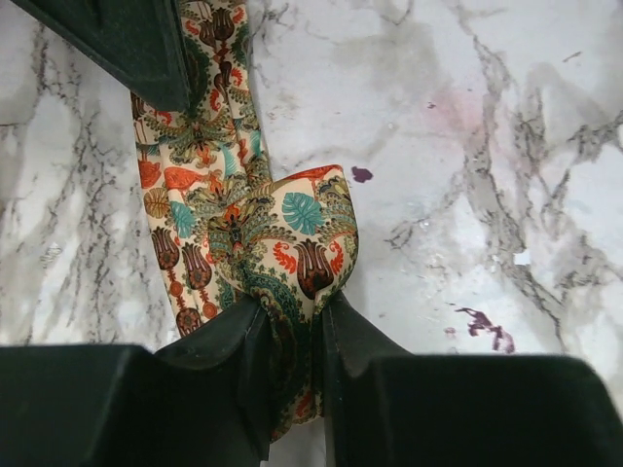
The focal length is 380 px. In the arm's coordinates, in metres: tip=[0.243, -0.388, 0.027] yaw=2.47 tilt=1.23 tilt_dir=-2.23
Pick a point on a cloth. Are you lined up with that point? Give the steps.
Cloth: pixel (286, 237)
Going straight down, the gripper lands at: (297, 286)
Offset right in the image: about 0.000 m
Offset up in the image: about 0.006 m
Image right, in the arm's axes = (cos(yaw), sin(yaw)) = (cos(2.47), sin(2.47)) = (-0.783, 0.622)
Image up, in the arm's axes = (-sin(yaw), cos(yaw)) = (-0.622, -0.783)
Move = offset right * image right + offset up * image up = 0.000 * (-0.783, 0.622) + 0.006 * (-0.622, -0.783) = (-0.004, -0.005) m
Target = tip + move = (0.243, -0.388) + (-0.004, -0.005) = (0.239, -0.393) m
Distance to move = sqrt((-0.004)^2 + (-0.005)^2) = 0.006 m
Lined up (within 0.02 m)? 0.006 < 0.02, so yes
